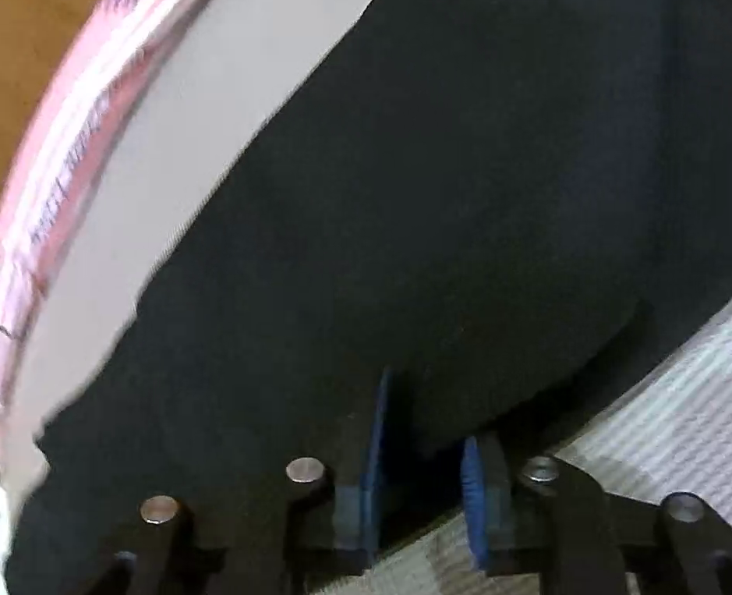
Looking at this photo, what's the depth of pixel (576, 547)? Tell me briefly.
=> From the viewpoint of this photo, pixel (576, 547) is 0.058 m away.
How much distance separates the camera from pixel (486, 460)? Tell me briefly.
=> The range from the camera to pixel (486, 460) is 0.084 m.
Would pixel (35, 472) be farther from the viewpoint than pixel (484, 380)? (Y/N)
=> Y
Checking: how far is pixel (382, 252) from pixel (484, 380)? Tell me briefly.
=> The estimated distance from pixel (484, 380) to pixel (382, 252) is 0.055 m.
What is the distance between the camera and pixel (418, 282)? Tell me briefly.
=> Pixel (418, 282) lies at roughly 0.137 m from the camera.
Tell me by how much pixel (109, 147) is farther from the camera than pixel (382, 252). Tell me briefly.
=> The distance from the camera to pixel (109, 147) exceeds that to pixel (382, 252) by 0.317 m.
